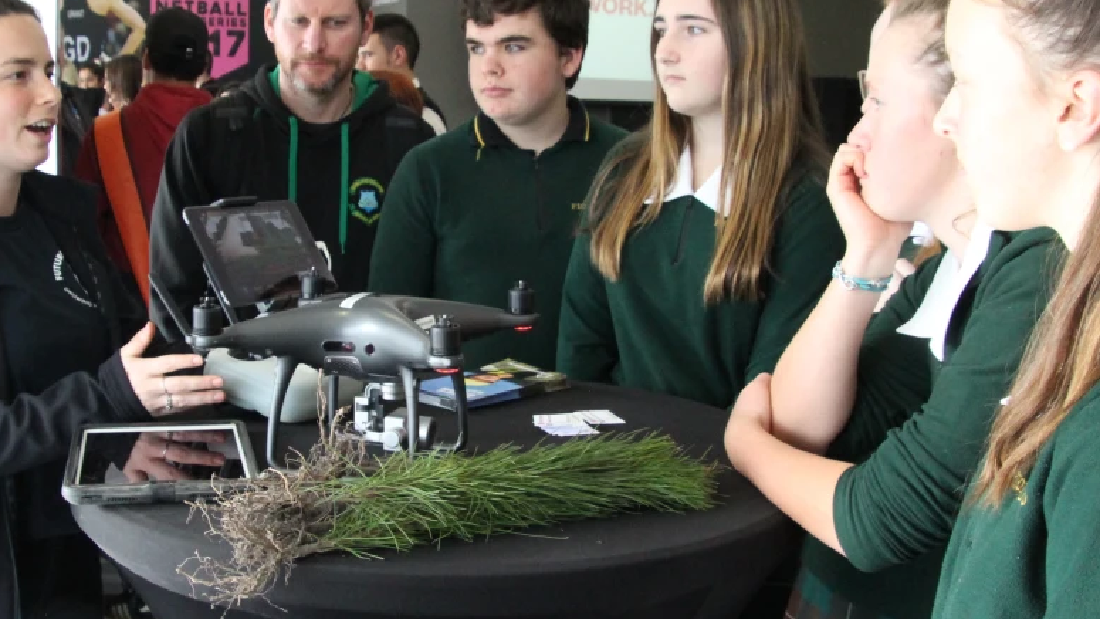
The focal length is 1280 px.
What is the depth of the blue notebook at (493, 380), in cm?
179.7
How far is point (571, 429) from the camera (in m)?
1.56
